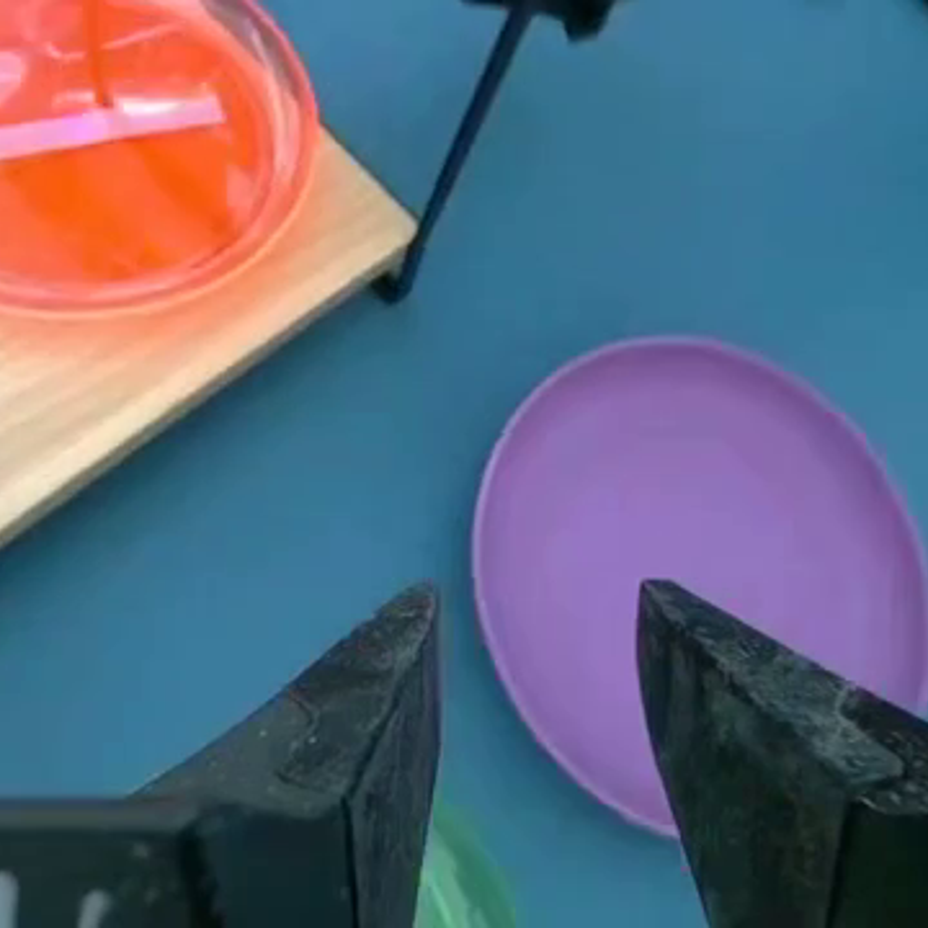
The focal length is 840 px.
Q1. Which side of the image is free of the purple plate @ column 684, row 473, right or left?
A1. left

Q2. Which direction, right or left, would a camera pan that heads toward the purple plate @ column 684, row 473?
A2. right

